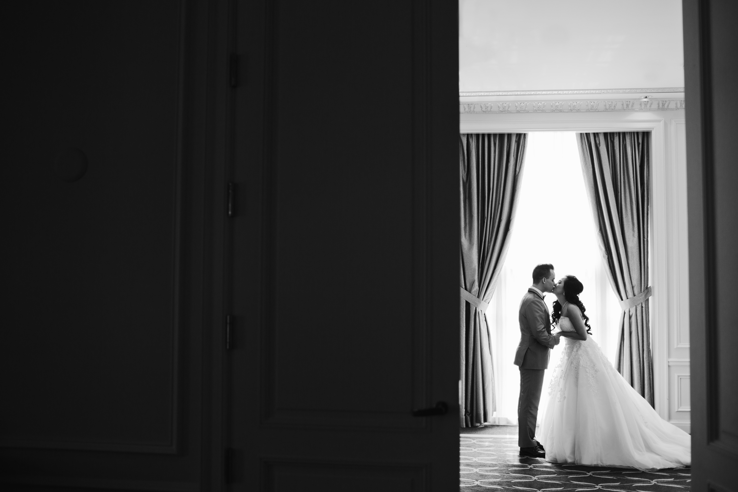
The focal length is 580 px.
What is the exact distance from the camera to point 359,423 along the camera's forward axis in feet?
6.27

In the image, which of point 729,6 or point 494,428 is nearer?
point 729,6

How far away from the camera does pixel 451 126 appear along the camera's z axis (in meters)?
1.94

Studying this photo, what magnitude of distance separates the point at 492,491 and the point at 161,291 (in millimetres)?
2852

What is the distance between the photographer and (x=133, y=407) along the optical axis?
2.00m

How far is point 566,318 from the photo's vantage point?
16.5 feet

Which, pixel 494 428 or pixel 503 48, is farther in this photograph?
pixel 494 428

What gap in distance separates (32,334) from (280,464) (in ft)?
3.27

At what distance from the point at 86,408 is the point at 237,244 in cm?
78

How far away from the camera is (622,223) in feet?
19.2

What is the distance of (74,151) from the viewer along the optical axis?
209cm

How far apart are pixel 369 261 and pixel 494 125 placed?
14.5 feet

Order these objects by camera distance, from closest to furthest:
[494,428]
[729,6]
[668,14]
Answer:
[729,6] → [668,14] → [494,428]

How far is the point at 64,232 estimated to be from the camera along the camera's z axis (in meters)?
2.08

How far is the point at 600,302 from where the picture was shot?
592 cm

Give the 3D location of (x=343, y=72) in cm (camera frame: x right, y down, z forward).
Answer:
(-9, -60, 201)

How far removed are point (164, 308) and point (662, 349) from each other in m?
5.16

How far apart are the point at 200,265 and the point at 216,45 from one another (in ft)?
2.53

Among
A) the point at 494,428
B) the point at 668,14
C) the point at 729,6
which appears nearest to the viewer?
the point at 729,6

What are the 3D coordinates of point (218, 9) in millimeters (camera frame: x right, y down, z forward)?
(-530, -834, 2057)

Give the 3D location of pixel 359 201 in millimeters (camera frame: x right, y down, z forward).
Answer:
(-31, -149, 1960)

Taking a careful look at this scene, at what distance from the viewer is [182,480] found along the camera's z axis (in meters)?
1.96
